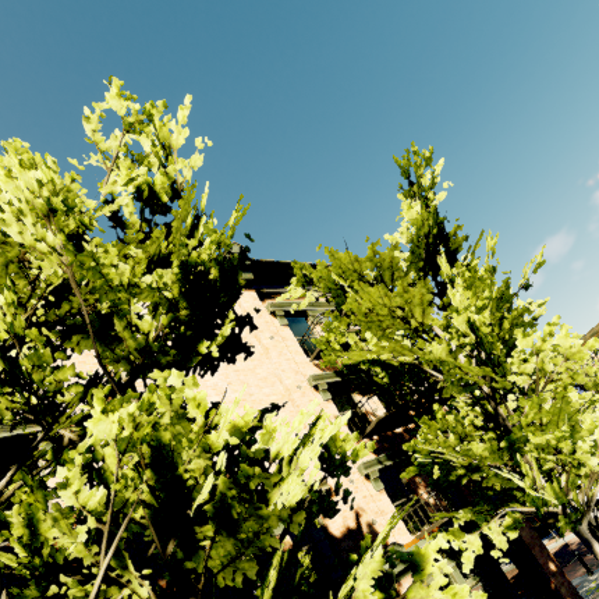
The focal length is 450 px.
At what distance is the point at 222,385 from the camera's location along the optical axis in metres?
11.7

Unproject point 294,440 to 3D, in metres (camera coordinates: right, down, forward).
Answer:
(-0.04, 1.51, 4.60)

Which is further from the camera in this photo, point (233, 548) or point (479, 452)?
point (479, 452)

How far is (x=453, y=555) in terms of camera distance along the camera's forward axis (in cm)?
1052

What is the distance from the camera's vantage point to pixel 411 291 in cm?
935

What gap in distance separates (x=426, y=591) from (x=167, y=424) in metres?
2.83

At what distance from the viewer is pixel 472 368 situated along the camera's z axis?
289 inches

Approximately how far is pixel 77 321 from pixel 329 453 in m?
2.95

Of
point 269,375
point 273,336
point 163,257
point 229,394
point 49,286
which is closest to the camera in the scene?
point 49,286

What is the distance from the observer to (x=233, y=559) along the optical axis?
380 cm

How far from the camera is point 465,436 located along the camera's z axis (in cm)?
941

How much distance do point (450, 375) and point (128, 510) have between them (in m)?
14.0

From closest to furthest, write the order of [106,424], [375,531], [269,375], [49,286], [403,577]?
[106,424] < [49,286] < [403,577] < [375,531] < [269,375]

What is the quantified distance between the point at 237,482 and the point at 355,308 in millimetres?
6629

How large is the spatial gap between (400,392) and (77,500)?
32.8 ft

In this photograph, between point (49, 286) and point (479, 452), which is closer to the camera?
point (49, 286)

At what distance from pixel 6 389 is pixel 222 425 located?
3412 millimetres

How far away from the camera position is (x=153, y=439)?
3.98m

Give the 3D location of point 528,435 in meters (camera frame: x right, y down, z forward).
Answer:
(3.93, 2.33, 7.00)

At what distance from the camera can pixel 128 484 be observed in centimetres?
404

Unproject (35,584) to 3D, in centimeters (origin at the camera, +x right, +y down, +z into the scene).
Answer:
(-260, 285, 448)

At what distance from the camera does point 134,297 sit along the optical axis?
5261 mm

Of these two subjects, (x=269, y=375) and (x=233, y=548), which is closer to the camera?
(x=233, y=548)
